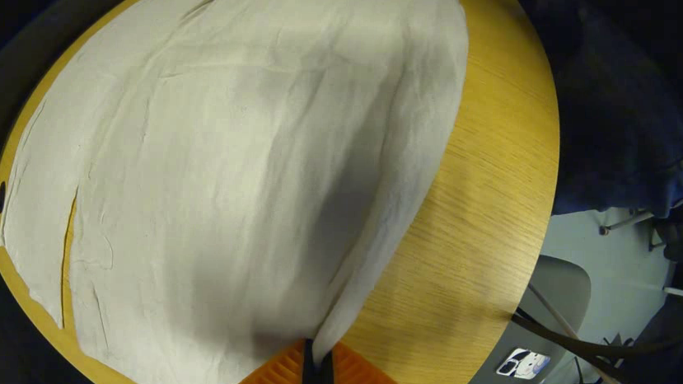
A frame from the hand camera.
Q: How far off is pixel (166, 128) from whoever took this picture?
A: Its depth is about 13.3 cm.
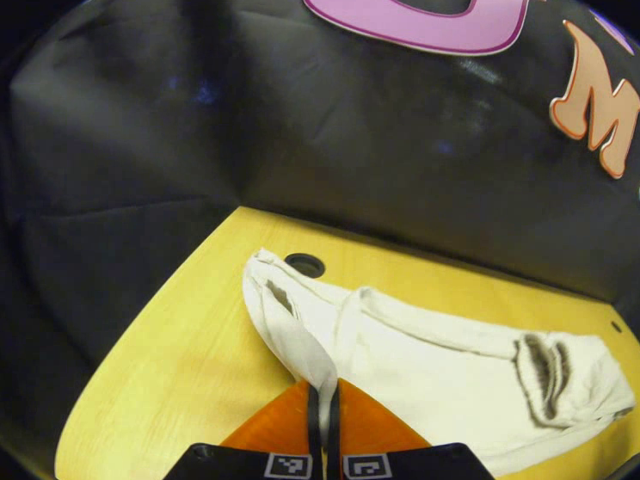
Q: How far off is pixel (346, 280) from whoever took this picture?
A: Its depth is about 35.7 cm.
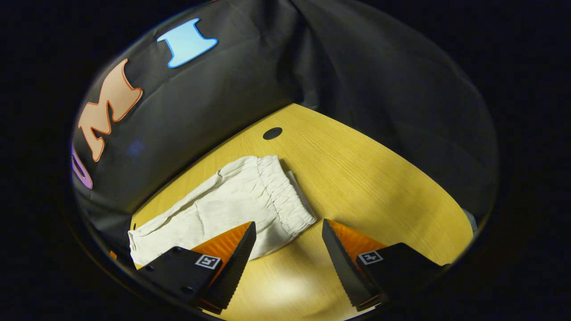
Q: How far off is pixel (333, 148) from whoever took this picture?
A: Its depth is about 24.3 cm.
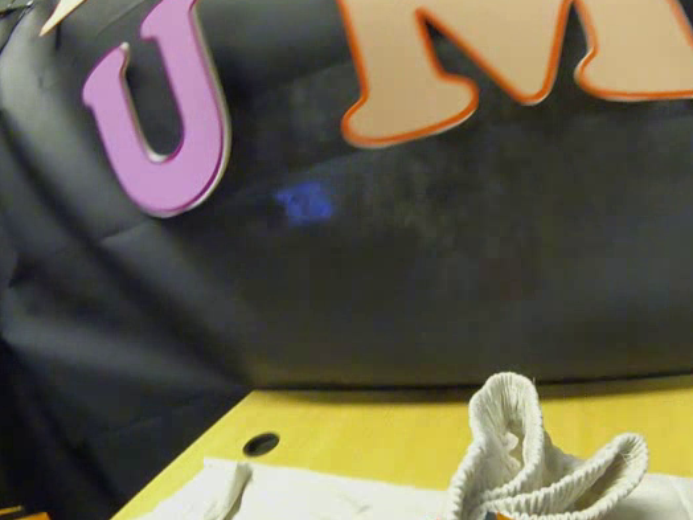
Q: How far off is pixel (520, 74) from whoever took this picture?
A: Its depth is about 28.9 cm.
